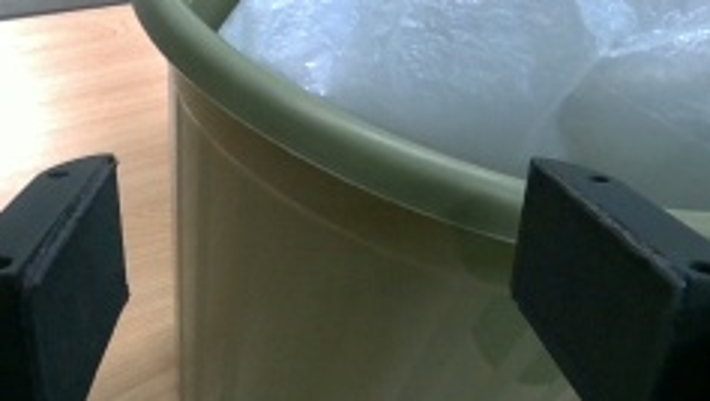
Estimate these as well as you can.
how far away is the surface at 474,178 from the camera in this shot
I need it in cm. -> 12.4 centimetres
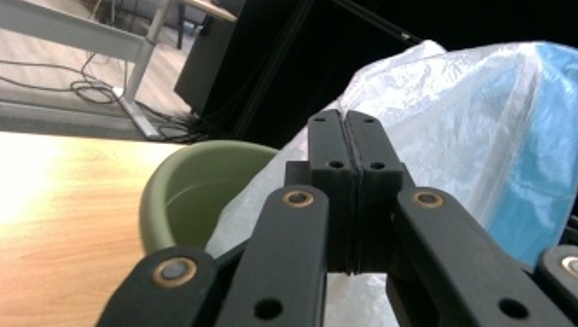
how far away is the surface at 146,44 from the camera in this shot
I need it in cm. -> 198.0 centimetres
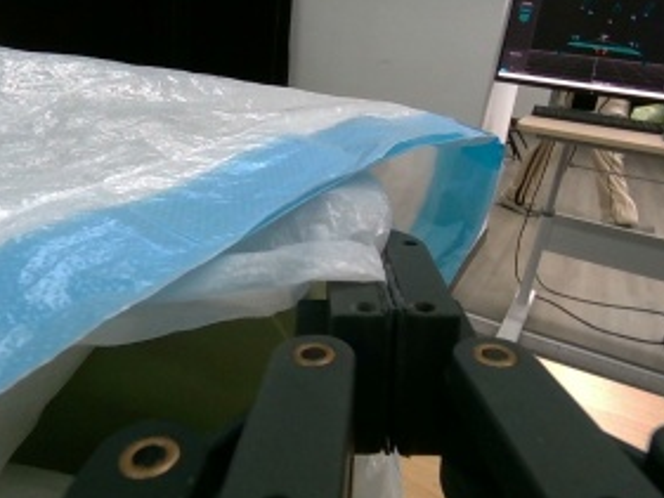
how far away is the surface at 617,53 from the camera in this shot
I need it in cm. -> 154.2 centimetres
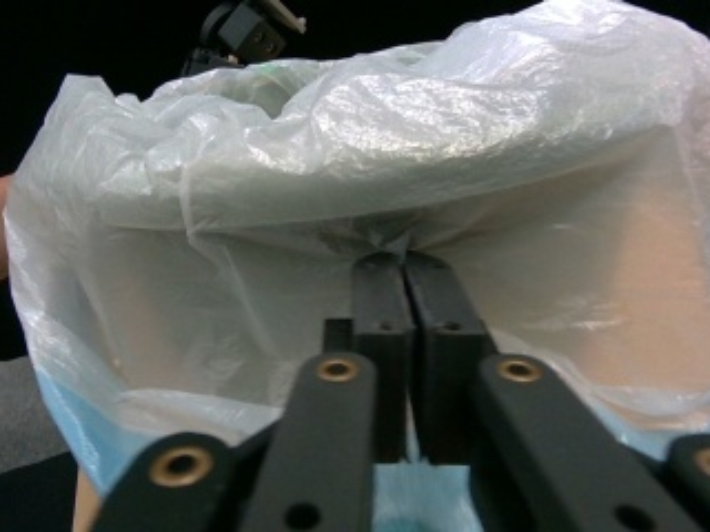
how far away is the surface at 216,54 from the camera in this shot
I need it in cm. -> 32.9 centimetres
